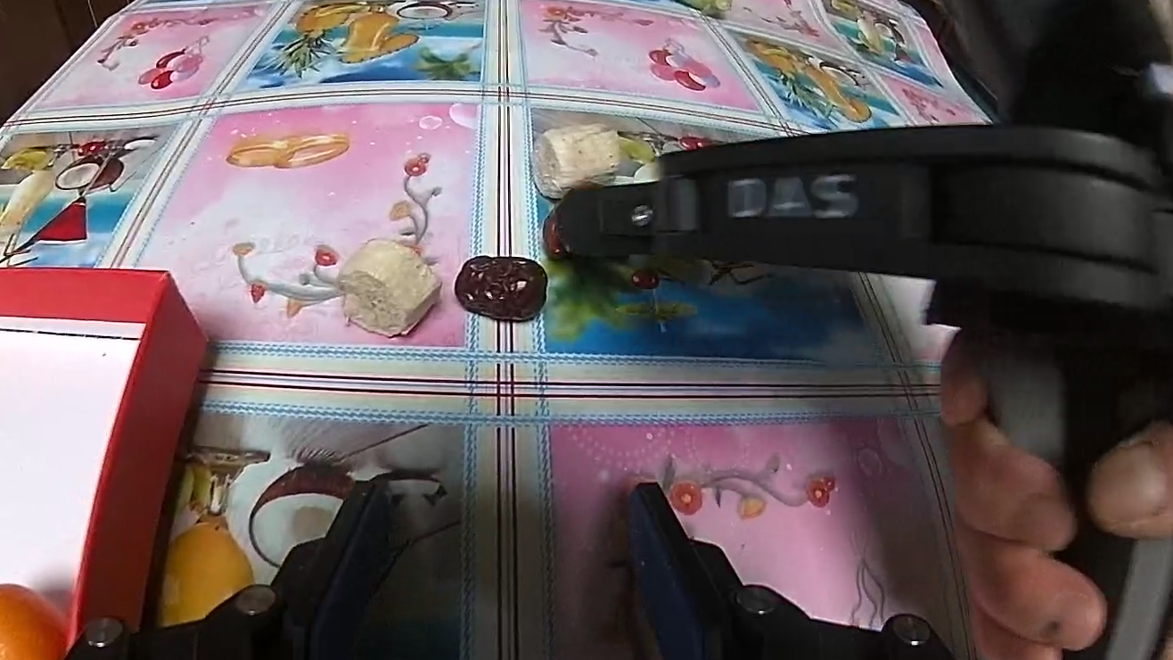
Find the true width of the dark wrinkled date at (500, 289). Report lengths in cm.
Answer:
Looks like 1.8cm.
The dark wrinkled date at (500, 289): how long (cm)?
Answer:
Looks like 2.6cm.
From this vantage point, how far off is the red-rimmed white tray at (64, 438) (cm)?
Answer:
Close to 11.5cm.
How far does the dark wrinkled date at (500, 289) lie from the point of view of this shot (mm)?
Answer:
I'd say 154mm.
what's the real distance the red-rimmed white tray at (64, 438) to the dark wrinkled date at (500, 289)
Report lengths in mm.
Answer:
~134mm
